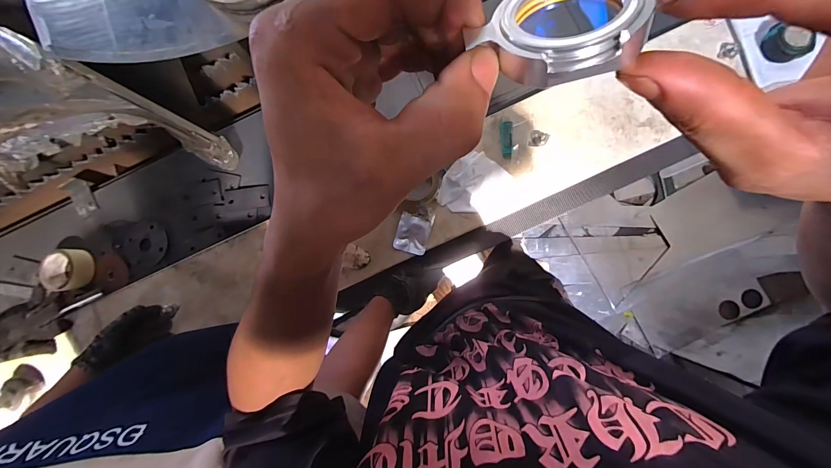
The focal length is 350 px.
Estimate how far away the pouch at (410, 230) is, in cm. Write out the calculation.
Edge pixels: (417, 214), (407, 253)
Actual span ~ 8.4 cm
Apparent span = sqrt((417 - 407)**2 + (253 - 214)**2) = 40 px
Distance from the camera = focal length * actual span / apparent span = 350 * 8.4 / 40 = 73.5 cm
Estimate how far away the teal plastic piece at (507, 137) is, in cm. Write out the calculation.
Edge pixels: (505, 121), (507, 159)
Actual span ~ 8.1 cm
Apparent span = sqrt((507 - 505)**2 + (159 - 121)**2) = 38 px
Distance from the camera = focal length * actual span / apparent span = 350 * 8.1 / 38 = 74.6 cm
